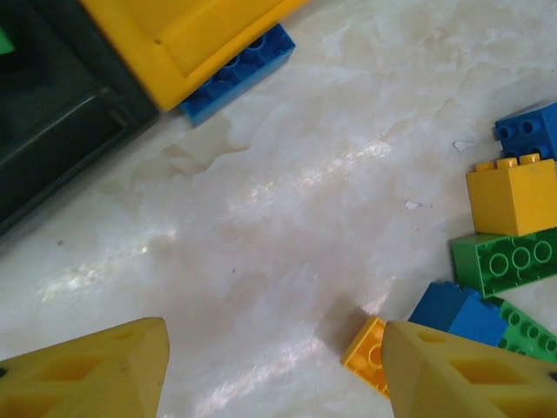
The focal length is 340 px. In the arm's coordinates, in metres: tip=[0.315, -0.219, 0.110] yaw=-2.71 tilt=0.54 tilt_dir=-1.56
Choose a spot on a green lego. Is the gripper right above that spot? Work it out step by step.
Green lego: at (493, 265)
Spot straight below the gripper: (233, 279)
Offset right in the picture ≈ 0.154 m
Offset up in the picture ≈ 0.006 m
Picture right, in the arm's axes = (cos(yaw), sin(yaw)) = (cos(-2.71), sin(-2.71)) = (-0.908, -0.418)
Picture up, in the arm's axes = (-sin(yaw), cos(yaw)) = (0.418, -0.908)
Move = offset right × picture right + offset up × picture up = 0.154 × (-0.908, -0.418) + 0.006 × (0.418, -0.908) = (-0.137, -0.070) m
New position = tip + move = (0.315, -0.219) + (-0.137, -0.070) = (0.178, -0.289) m
Distance to move = √((-0.137)² + (-0.070)²) = 0.154 m
Lined up (within 0.02 m)? 0.154 ≥ 0.02, so no
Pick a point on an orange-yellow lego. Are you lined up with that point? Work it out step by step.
Orange-yellow lego: at (513, 195)
Spot straight below the gripper: (233, 279)
Offset right in the picture ≈ 0.149 m
Offset up in the picture ≈ 0.047 m
Picture right, in the arm's axes = (cos(yaw), sin(yaw)) = (cos(-2.71), sin(-2.71)) = (-0.908, -0.418)
Picture up, in the arm's axes = (-sin(yaw), cos(yaw)) = (0.418, -0.908)
Move = offset right × picture right + offset up × picture up = 0.149 × (-0.908, -0.418) + 0.047 × (0.418, -0.908) = (-0.116, -0.105) m
New position = tip + move = (0.315, -0.219) + (-0.116, -0.105) = (0.199, -0.324) m
Distance to move = √((-0.116)² + (-0.105)²) = 0.156 m
Lined up (within 0.02 m)? 0.156 ≥ 0.02, so no
